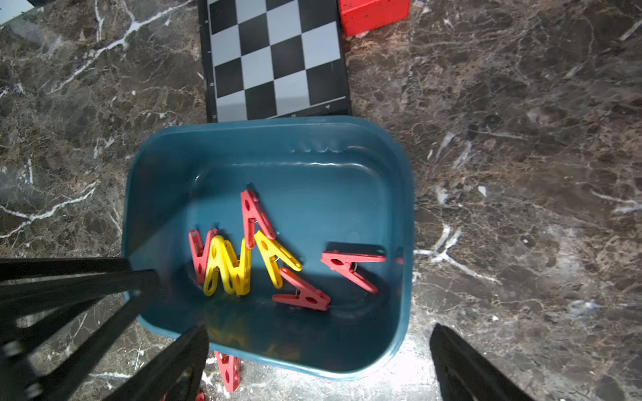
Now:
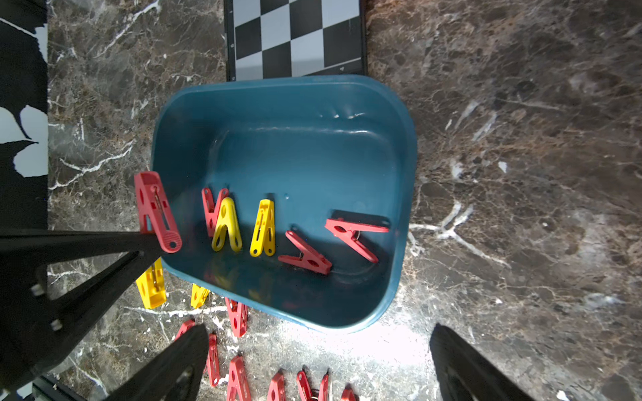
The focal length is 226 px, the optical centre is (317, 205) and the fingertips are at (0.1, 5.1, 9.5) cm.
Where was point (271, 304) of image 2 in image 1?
[271, 353]
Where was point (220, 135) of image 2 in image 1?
[201, 173]
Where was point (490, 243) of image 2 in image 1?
[480, 262]
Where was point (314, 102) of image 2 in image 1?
[304, 140]
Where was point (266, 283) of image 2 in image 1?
[263, 328]
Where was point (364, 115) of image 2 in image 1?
[353, 149]
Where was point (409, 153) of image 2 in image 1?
[406, 184]
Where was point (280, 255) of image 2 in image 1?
[274, 295]
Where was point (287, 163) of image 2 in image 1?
[277, 198]
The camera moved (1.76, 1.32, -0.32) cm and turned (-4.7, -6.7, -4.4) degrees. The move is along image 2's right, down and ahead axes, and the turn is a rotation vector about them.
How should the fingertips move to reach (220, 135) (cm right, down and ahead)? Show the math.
Match in image 1: (201, 173)
Lens distortion: small
Without the rotation = (201, 173) rotated by (4.7, 6.7, 4.4) degrees = (234, 148)
Shift in x = 234 - 220 = 14 px
Pixels from centre = 234 - 317 = -83 px
Depth = (focal length * move right - pixels from centre * move ahead) / shift = (226 * 1.76 - (-83) * (-0.32)) / 14 = (397.76 - 26.56) / 14 = 371.2 / 14 = 26.5 cm
Right of the camera ~ -11.4 cm
Down from the camera ~ -7.7 cm
Offset = (right, down, depth) - fingertips = (-11.4, -7.7, 26.5) - (0.1, 5.1, 9.5) = (-11.5, -12.8, 17.0) cm
Would closing now pinch that exact spot? no
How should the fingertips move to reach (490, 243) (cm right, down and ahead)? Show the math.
Match in image 1: (480, 262)
Lens distortion: small
Without the rotation = (480, 262) rotated by (4.7, 6.7, 4.4) degrees = (515, 261)
Shift in x = 515 - 490 = 25 px
Pixels from centre = 515 - 317 = 198 px
Depth = (focal length * move right - pixels from centre * move ahead) / shift = (226 * 1.76 - 198 * (-0.32)) / 25 = (397.76 - (-63.36)) / 25 = 461.12 / 25 = 18.4 cm
Right of the camera ~ 14.1 cm
Down from the camera ~ 2.8 cm
Offset = (right, down, depth) - fingertips = (14.1, 2.8, 18.4) - (0.1, 5.1, 9.5) = (14.0, -2.3, 8.9) cm
Would closing now pinch that exact spot? no
